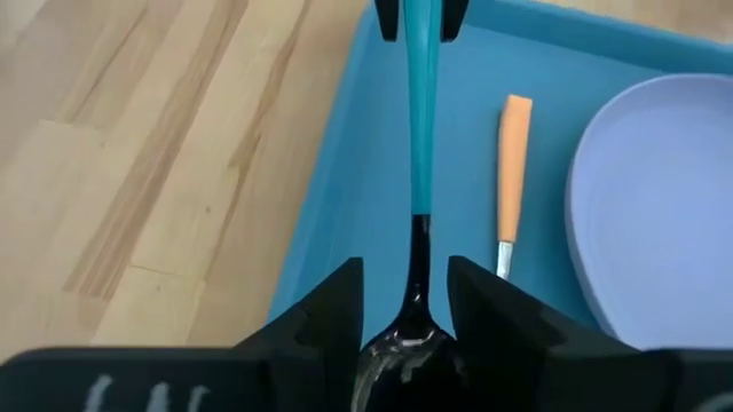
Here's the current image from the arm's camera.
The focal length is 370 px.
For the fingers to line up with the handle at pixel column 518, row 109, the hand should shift 0.09 m to the right.
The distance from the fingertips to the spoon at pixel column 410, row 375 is 0.03 m.
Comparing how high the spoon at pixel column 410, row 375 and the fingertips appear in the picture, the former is lower.
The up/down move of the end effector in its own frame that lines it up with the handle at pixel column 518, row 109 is 0.03 m up.
